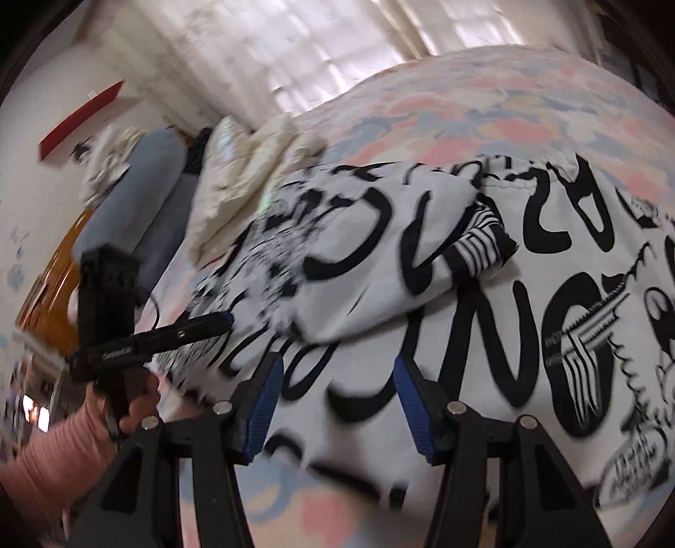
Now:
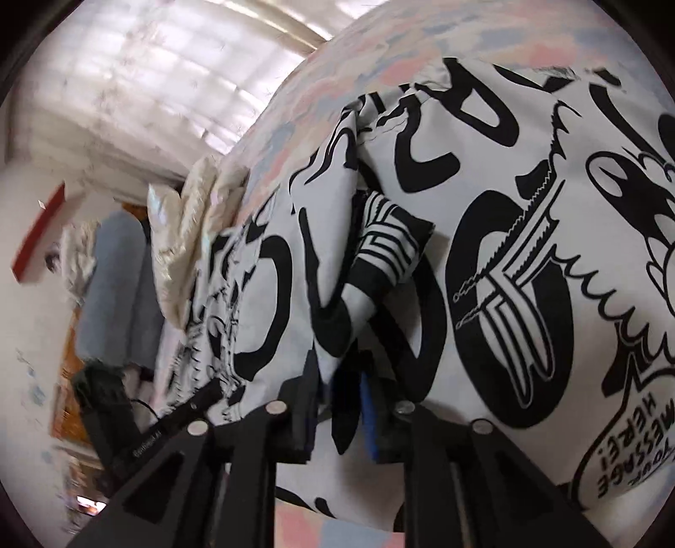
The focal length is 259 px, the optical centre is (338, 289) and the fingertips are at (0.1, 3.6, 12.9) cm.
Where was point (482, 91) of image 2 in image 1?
[597, 199]
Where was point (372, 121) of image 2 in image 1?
[498, 171]
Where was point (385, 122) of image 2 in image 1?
[514, 179]
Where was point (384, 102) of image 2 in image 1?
[513, 162]
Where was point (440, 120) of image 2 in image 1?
[563, 203]
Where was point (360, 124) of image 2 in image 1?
[488, 168]
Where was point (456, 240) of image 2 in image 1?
[553, 300]
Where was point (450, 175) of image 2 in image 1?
[563, 249]
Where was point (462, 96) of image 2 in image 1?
[581, 193]
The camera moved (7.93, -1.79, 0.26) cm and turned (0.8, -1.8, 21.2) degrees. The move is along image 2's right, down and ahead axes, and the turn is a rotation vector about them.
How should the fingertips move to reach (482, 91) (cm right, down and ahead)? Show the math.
Same point in image 1: (597, 199)
Lens distortion: too large to triangulate
Estimated depth ≈ 11.9 cm
Right of the camera ≈ 10.0 cm
Down from the camera ≈ -13.8 cm
From the fingertips = (right, down, depth) - fingertips = (10.0, -13.8, 11.9) - (0.1, 3.6, 12.9) = (9.9, -17.4, -1.0) cm
Between the fingers? no
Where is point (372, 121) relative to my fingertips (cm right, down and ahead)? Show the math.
Same point in image 1: (498, 171)
Lens distortion: too large to triangulate
Estimated depth ≈ 19.9 cm
Right of the camera ≈ 3.1 cm
Down from the camera ≈ -15.3 cm
From the fingertips = (right, down, depth) - fingertips = (3.1, -15.3, 19.9) - (0.1, 3.6, 12.9) = (3.0, -18.9, 7.0) cm
Between the fingers? no
